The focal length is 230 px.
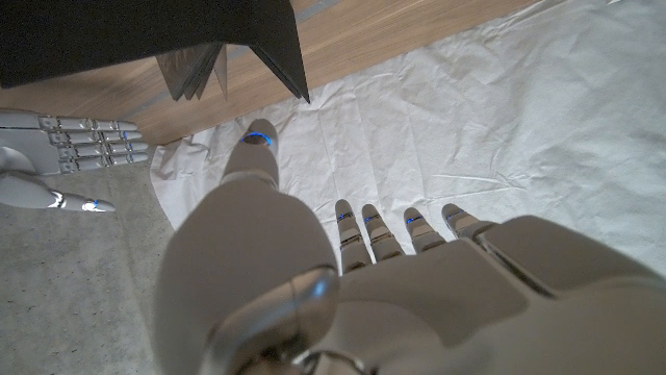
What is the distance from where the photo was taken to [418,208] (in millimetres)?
574

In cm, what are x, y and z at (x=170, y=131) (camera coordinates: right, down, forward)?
(-53.0, -20.0, 74.5)

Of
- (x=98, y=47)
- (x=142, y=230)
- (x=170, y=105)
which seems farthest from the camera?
(x=142, y=230)

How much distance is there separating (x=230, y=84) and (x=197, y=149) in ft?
1.15

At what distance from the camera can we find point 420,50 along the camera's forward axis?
0.53m

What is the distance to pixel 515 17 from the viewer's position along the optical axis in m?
0.47

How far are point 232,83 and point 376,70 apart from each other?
34.4cm

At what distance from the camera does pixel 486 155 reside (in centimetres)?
50.9

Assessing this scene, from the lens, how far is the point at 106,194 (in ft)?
2.37

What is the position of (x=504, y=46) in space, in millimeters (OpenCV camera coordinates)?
(351, -289, 475)

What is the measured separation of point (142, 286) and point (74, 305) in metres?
0.16

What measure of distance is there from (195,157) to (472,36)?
0.84 meters

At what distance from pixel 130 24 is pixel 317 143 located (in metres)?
0.50

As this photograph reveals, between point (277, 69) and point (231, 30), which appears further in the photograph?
point (277, 69)

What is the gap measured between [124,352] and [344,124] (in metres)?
0.94

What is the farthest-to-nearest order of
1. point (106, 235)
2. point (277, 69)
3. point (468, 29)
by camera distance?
point (106, 235) → point (468, 29) → point (277, 69)

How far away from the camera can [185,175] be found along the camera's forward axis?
0.79m

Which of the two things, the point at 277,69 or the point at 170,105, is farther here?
the point at 170,105

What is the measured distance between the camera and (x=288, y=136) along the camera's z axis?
2.257ft

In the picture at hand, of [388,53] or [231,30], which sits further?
[388,53]

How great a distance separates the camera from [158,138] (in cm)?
77.1

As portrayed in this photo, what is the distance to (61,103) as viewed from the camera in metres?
0.46

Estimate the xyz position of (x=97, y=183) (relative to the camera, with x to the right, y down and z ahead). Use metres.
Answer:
(-0.725, -0.043, 0.706)
